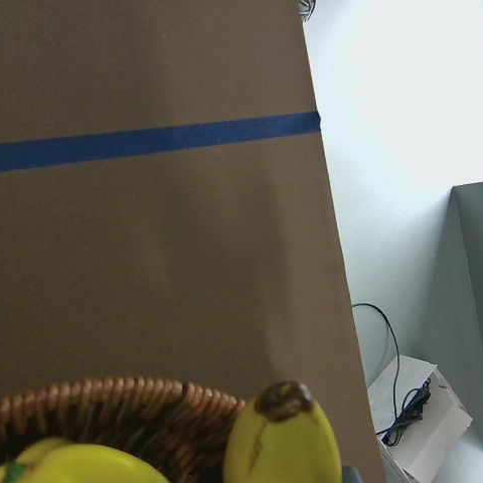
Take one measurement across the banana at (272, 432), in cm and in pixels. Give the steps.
Real span: about 2.9 cm
Edges: (230, 432), (332, 432)
Span in pixels = 332 - 230 = 102 px
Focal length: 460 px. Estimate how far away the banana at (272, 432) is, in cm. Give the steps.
Distance = focal length * real span / span in pixels = 460 * 2.9 / 102 = 13.1 cm
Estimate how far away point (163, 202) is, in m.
0.196
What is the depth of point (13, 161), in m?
0.172
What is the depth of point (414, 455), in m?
1.070
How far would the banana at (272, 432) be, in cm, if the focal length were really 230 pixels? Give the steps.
Distance = focal length * real span / span in pixels = 230 * 2.9 / 102 = 6.5 cm
